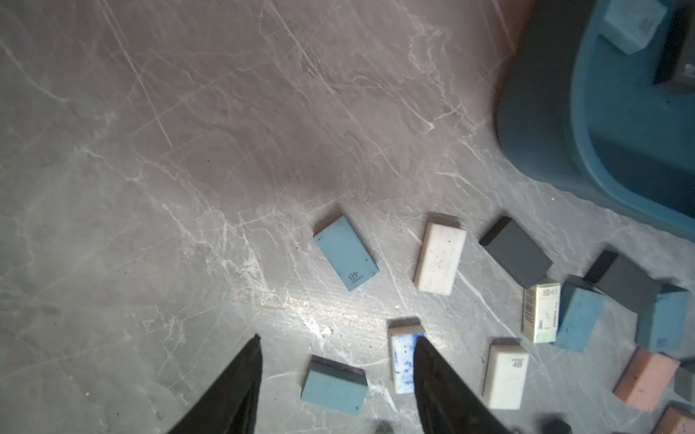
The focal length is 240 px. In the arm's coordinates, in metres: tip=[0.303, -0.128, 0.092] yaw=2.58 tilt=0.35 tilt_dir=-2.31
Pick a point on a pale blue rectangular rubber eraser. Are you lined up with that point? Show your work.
Pale blue rectangular rubber eraser: pixel (582, 302)
Going straight down, the gripper lands at: (333, 274)
Error right in the image ≈ 0.177 m
Error up in the image ≈ -0.019 m
Image right, in the arm's axes = (cos(yaw), sin(yaw)) = (cos(2.58), sin(2.58)) = (-0.846, 0.533)
Image up, in the arm's axes = (-sin(yaw), cos(yaw)) = (-0.533, -0.846)
Move = error right × image right + error up × image up = 0.177 × (-0.846, 0.533) + (-0.019) × (-0.533, -0.846) = (-0.140, 0.110) m
Target = tip + move = (0.303, -0.128) + (-0.140, 0.110) = (0.163, -0.018) m
Distance to move = √((-0.140)² + 0.110²) = 0.178 m
Lined up (within 0.02 m)? 0.178 ≥ 0.02, so no
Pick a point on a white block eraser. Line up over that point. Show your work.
White block eraser: pixel (445, 238)
Going straight down, the gripper lands at: (333, 274)
Error right in the image ≈ 0.075 m
Error up in the image ≈ 0.026 m
Image right, in the arm's axes = (cos(yaw), sin(yaw)) = (cos(2.58), sin(2.58)) = (-0.846, 0.533)
Image up, in the arm's axes = (-sin(yaw), cos(yaw)) = (-0.533, -0.846)
Move = error right × image right + error up × image up = 0.075 × (-0.846, 0.533) + 0.026 × (-0.533, -0.846) = (-0.077, 0.018) m
Target = tip + move = (0.303, -0.128) + (-0.077, 0.018) = (0.226, -0.110) m
Distance to move = √((-0.077)² + 0.018²) = 0.079 m
Lined up to begin with (within 0.02 m)? 0.079 ≥ 0.02, so no
